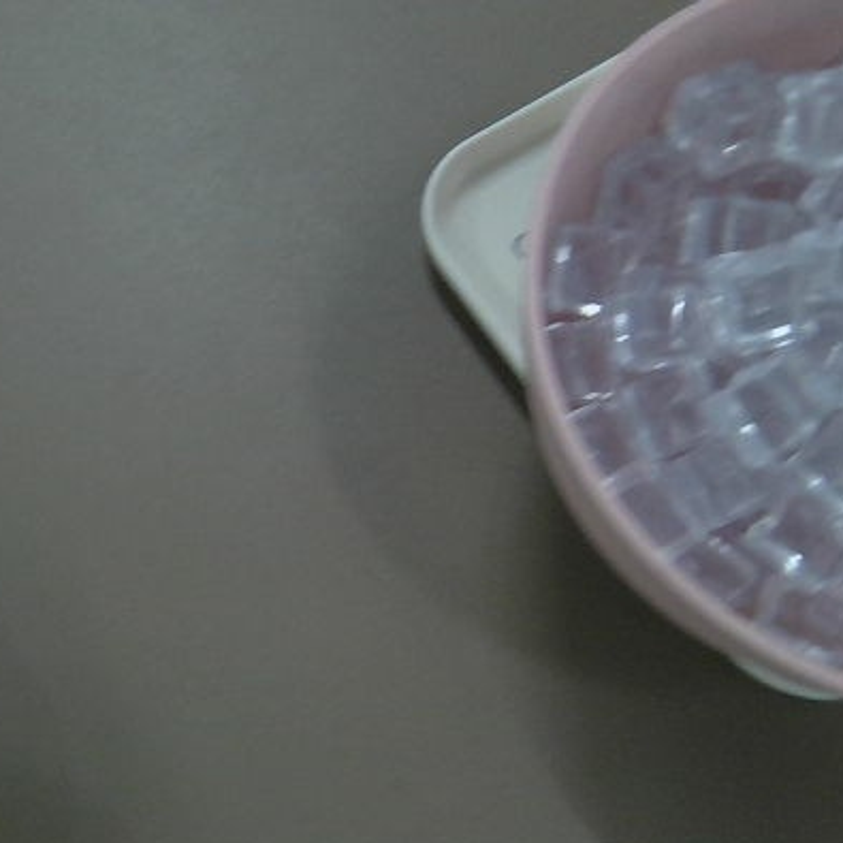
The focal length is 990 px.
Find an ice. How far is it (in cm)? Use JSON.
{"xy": [837, 112], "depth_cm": 27.4}
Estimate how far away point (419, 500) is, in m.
0.319
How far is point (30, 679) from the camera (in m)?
0.308
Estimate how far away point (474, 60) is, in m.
0.362
